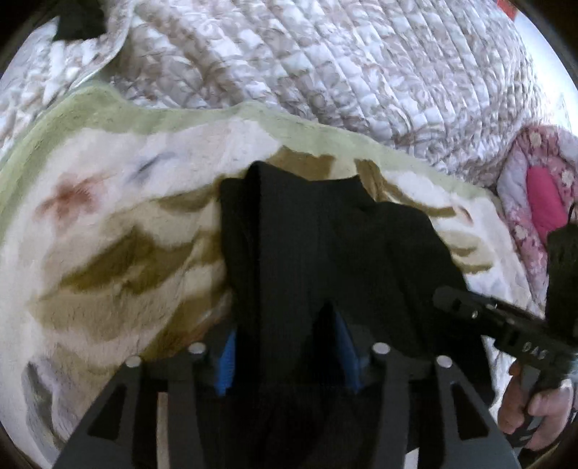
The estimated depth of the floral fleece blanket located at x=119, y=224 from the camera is 106 millimeters.
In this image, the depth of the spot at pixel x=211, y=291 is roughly 116 millimeters.
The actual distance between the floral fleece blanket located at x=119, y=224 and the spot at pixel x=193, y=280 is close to 60 millimeters.
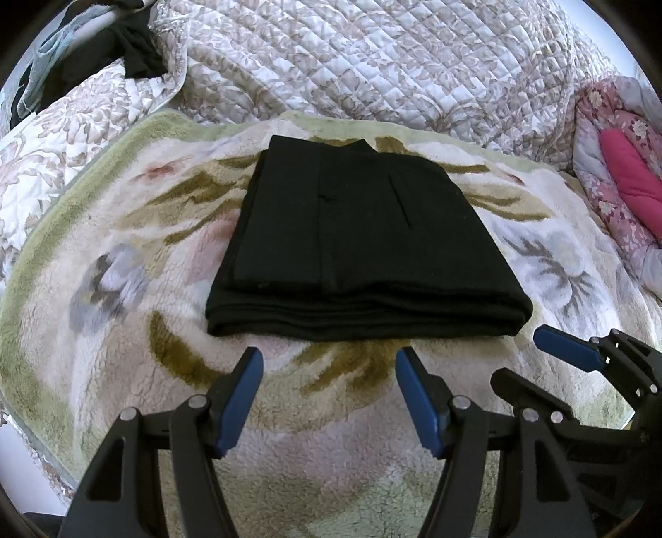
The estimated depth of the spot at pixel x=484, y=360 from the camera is 133 millimeters.
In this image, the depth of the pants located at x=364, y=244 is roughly 152 millimeters.
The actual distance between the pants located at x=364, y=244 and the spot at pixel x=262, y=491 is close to 150 millimeters.
